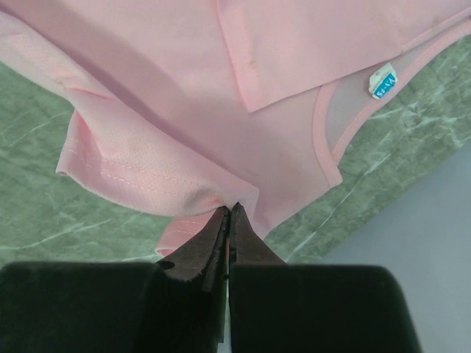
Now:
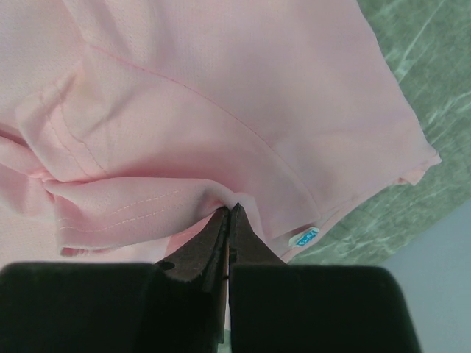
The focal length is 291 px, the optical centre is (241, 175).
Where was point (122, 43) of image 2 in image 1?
out of view
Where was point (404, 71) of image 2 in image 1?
out of view
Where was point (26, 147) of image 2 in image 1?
out of view
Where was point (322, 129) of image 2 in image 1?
out of view
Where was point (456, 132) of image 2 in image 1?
out of view
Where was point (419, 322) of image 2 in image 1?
out of view
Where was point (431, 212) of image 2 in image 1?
out of view
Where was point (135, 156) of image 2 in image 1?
out of view
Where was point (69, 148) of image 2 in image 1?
out of view
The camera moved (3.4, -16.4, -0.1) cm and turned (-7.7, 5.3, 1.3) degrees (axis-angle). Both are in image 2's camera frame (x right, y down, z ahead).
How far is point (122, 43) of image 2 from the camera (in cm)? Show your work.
Match in image 1: out of view, so can't triangulate
Estimated depth ≈ 11.8 cm
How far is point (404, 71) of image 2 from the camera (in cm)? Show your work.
Match in image 1: out of view, so can't triangulate
Estimated depth ≈ 18.0 cm
